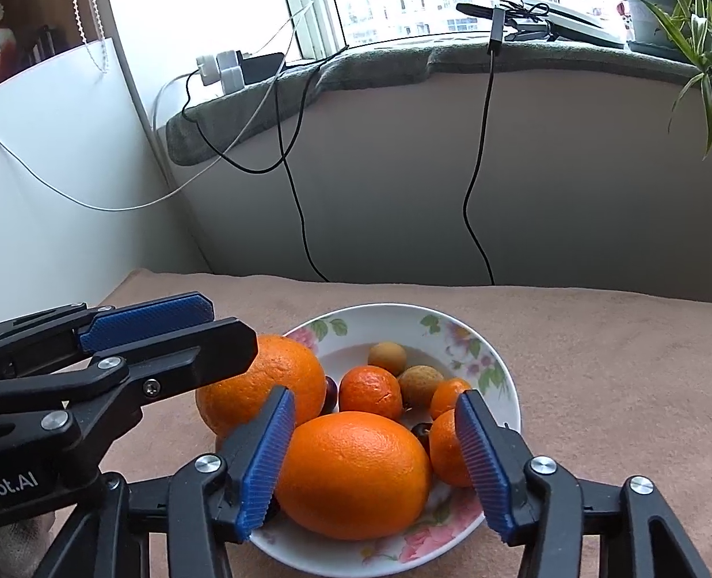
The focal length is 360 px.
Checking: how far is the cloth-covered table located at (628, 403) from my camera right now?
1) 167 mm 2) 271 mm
1
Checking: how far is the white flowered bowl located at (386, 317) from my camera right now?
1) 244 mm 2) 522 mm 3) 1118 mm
1
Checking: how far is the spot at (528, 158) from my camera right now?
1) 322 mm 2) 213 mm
1
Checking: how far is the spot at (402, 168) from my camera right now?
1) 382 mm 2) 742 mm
1
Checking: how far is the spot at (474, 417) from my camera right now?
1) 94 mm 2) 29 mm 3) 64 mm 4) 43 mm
1
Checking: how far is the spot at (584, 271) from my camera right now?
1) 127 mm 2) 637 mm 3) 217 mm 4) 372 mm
4
